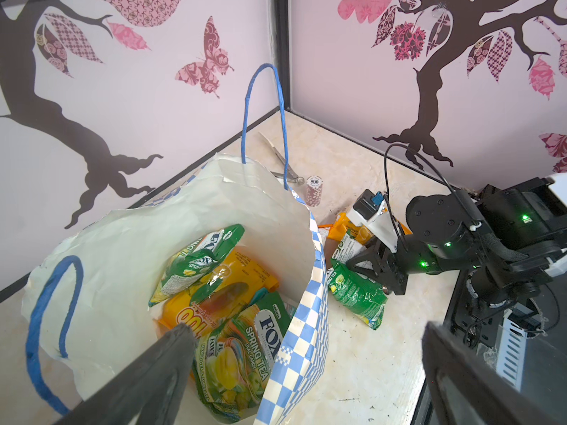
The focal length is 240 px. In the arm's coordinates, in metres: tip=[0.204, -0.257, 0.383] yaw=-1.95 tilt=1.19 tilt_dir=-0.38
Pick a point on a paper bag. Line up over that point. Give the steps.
Paper bag: at (136, 257)
Spot straight below the gripper: (303, 384)
Gap right in the picture ≈ -0.233 m
Gap up in the picture ≈ 0.143 m
Picture right, in the arm's axes = (cos(yaw), sin(yaw)) = (cos(-1.95), sin(-1.95)) = (-0.370, -0.929)
Picture up, in the arm's axes = (-sin(yaw), cos(yaw)) = (0.929, -0.370)
Move = gap right × picture right + gap up × picture up = -0.233 × (-0.370, -0.929) + 0.143 × (0.929, -0.370) = (0.219, 0.164) m
Goal = tip + move = (0.204, -0.257) + (0.219, 0.164) = (0.423, -0.093) m
Length of the move = √(0.219² + 0.164²) = 0.274 m
Already lined up (within 0.02 m)? 0.274 ≥ 0.02, so no
